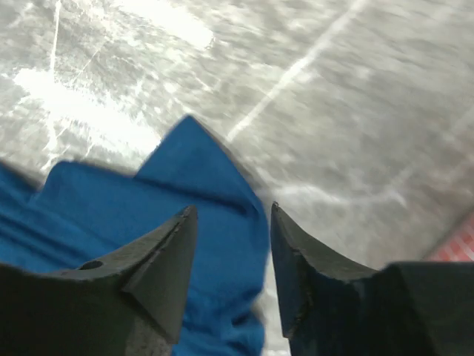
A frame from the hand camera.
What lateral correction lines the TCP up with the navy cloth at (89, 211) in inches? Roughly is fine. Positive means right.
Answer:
-5
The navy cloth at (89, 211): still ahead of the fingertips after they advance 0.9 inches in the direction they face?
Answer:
Yes
